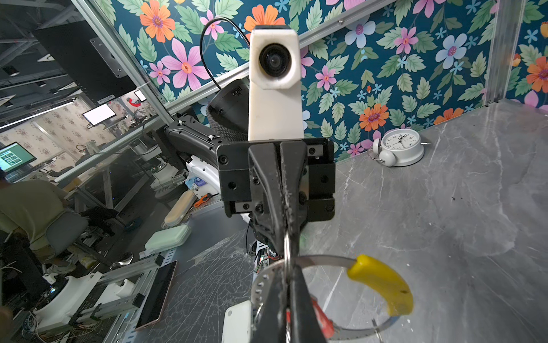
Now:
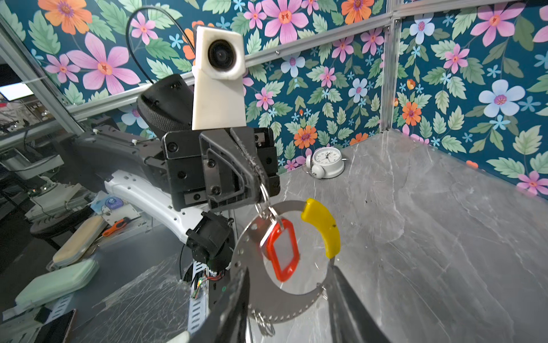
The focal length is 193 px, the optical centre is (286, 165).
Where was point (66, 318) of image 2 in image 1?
[171, 266]
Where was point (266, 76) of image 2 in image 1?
[328, 52]
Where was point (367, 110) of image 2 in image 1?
[464, 77]
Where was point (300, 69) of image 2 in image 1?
[368, 36]
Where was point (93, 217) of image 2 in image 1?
[187, 191]
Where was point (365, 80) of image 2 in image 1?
[463, 35]
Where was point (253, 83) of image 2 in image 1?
[313, 63]
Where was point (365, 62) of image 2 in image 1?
[465, 10]
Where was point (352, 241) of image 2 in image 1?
[429, 246]
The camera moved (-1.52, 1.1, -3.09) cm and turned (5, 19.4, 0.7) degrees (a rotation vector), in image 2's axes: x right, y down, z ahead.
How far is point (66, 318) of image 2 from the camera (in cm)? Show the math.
Match in image 1: (171, 266)
Lens distortion: small, but non-square pixels can throw off triangulation
Estimated depth ≈ 47.3 cm
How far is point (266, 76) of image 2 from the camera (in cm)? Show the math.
Match in image 1: (328, 52)
Lens distortion: small, but non-square pixels can throw off triangulation
Estimated depth ≈ 64.6 cm
